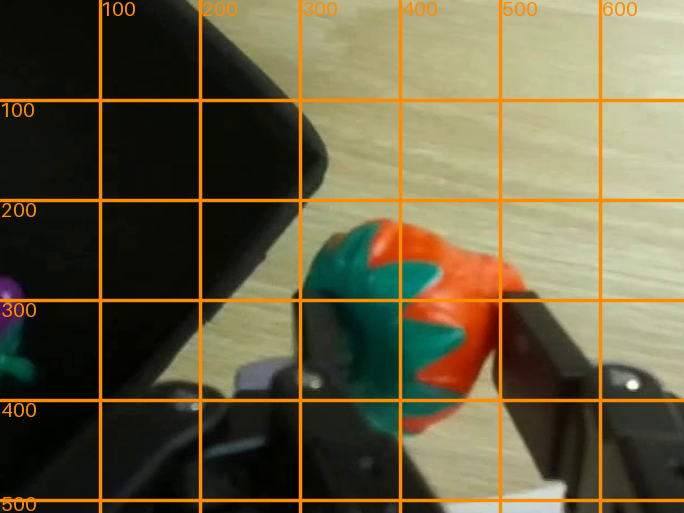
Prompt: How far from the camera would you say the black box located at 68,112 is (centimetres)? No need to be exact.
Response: 28

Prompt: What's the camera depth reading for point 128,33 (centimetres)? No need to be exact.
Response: 27

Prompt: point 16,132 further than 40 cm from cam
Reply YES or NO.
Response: NO.

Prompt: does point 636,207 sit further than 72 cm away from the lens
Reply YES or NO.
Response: NO.

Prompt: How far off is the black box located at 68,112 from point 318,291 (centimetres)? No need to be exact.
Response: 15

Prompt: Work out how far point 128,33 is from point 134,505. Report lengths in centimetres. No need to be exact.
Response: 21

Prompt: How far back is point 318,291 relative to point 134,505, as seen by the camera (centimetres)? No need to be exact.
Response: 7

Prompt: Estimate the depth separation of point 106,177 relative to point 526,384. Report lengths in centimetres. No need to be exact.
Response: 12

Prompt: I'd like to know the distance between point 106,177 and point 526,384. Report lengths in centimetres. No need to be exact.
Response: 18

